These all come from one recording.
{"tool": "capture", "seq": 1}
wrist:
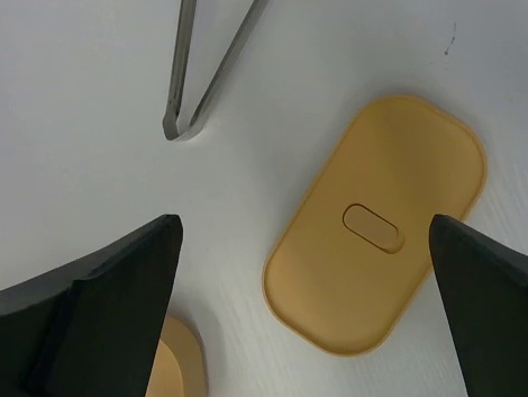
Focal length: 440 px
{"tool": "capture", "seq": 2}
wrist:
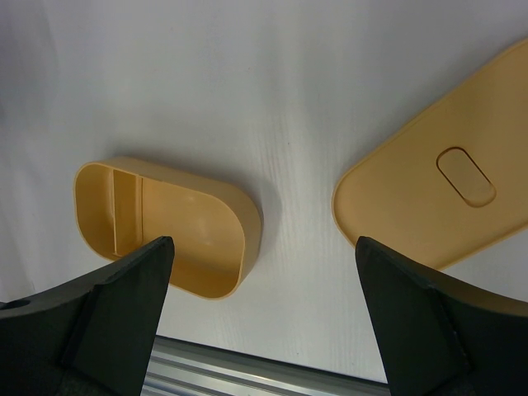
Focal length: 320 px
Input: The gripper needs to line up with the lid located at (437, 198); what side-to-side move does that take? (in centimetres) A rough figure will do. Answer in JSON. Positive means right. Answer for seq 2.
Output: {"right_cm": 12}
